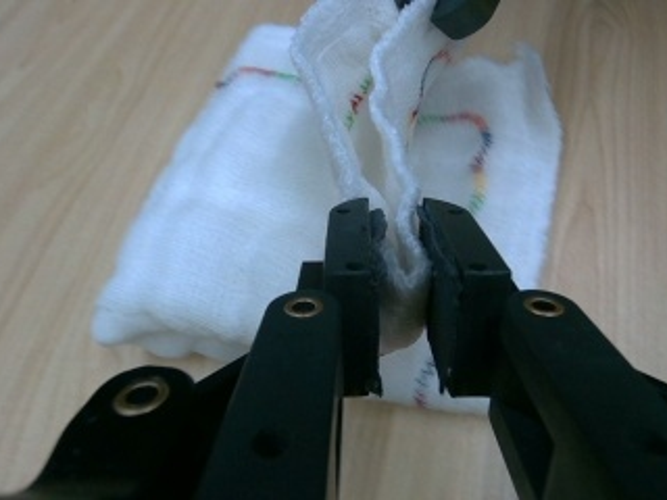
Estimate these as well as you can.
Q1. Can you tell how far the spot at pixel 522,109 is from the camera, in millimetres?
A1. 180

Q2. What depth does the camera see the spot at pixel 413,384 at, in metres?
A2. 0.143

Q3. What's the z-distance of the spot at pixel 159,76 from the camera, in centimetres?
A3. 24.0

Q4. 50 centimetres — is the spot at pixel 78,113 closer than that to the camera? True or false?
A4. true

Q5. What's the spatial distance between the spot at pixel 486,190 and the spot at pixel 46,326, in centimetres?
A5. 17.6

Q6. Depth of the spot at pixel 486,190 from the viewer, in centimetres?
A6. 17.0

